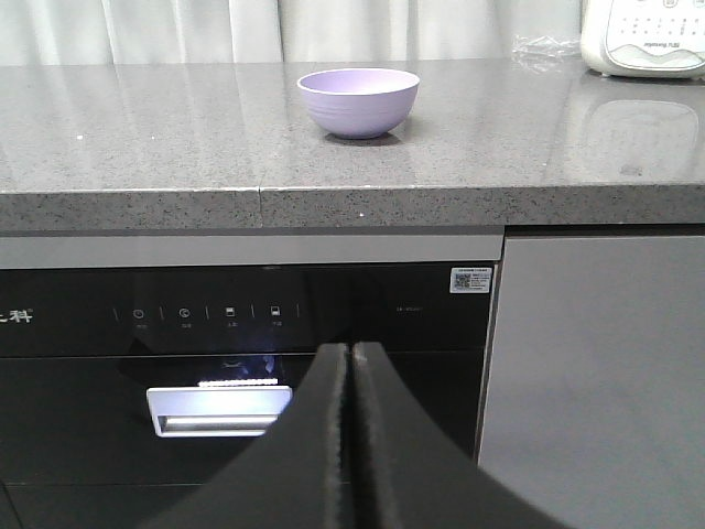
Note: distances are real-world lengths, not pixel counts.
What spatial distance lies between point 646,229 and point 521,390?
0.22 m

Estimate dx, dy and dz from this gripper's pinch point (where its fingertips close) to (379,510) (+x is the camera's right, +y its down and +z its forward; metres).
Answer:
(0.003, 0.001, -0.055)

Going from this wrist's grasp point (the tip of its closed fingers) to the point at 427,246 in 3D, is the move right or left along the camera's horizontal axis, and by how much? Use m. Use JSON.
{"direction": "right", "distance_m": 0.076}

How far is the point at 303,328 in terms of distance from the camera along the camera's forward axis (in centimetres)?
58.6

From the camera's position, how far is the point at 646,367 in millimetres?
594

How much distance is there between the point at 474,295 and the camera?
56.3cm

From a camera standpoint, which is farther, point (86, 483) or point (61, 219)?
point (86, 483)

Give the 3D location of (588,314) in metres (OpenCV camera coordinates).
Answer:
(0.244, 0.067, 0.564)

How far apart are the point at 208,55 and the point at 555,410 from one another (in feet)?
2.86

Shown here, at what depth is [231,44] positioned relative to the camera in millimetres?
1058

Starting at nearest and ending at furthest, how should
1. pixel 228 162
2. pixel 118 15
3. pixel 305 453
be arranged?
pixel 305 453 → pixel 228 162 → pixel 118 15

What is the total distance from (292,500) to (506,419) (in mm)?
630

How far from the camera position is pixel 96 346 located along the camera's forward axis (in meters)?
0.60

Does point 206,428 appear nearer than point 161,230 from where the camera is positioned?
No

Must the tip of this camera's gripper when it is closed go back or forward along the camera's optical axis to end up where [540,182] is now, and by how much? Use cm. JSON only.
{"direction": "forward", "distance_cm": 36.6}

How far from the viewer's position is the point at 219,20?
1.04 metres

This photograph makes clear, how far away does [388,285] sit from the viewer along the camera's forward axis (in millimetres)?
558

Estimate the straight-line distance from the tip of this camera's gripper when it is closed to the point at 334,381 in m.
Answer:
0.02

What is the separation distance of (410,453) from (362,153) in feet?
1.66

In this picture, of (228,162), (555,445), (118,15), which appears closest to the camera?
(228,162)

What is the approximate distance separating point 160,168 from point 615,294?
47.0 centimetres

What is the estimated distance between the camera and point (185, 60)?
1.07 metres

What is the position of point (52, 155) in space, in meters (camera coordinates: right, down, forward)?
(-0.316, -0.099, 0.587)

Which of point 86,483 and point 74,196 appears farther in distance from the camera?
point 86,483

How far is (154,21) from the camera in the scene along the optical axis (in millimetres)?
1046

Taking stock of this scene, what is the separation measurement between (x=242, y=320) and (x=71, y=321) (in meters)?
0.18

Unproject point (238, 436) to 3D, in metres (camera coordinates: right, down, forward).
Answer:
(-0.135, 0.227, 0.665)
